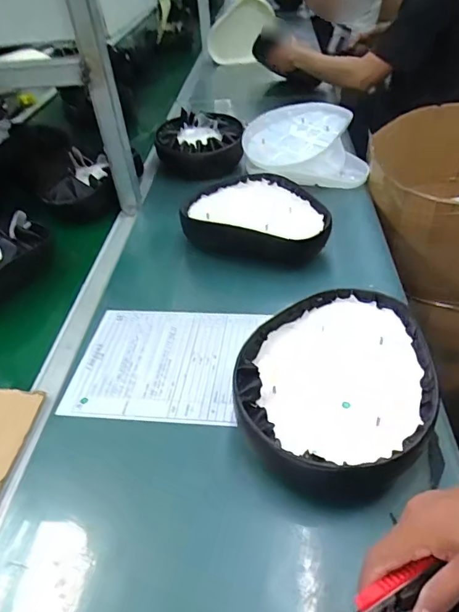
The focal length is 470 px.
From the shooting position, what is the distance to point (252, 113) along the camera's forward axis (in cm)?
165.2

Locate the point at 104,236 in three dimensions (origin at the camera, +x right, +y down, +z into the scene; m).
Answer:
(-0.275, -0.153, 1.038)

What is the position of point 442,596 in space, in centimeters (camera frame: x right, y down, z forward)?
(14.3, 19.5, 31.7)

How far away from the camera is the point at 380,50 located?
1.512 meters

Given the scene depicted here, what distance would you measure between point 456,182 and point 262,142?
2.304 feet

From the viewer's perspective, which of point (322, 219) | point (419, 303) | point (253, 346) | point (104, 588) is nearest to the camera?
point (104, 588)

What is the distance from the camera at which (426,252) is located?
936mm

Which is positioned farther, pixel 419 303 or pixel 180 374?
pixel 419 303

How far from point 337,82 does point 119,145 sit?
96.9cm

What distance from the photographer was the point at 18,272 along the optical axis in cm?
97.0

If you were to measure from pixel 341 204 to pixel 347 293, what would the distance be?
0.384 m

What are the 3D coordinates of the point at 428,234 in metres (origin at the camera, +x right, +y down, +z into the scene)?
(0.385, -0.138, 0.913)

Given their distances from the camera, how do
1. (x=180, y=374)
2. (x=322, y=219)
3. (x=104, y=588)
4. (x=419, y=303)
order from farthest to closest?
(x=419, y=303)
(x=322, y=219)
(x=180, y=374)
(x=104, y=588)

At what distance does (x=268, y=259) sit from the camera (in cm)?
79.7

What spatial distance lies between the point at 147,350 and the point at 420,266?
0.591 m

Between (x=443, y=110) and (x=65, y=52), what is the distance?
110.7cm

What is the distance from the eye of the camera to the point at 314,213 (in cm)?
85.8

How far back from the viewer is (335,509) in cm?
47.6

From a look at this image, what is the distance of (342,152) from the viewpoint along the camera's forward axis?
109.4cm

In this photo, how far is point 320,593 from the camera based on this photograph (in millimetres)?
431

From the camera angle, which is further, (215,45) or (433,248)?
(215,45)

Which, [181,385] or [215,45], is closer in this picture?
[181,385]

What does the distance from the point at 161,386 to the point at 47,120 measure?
1.419 m
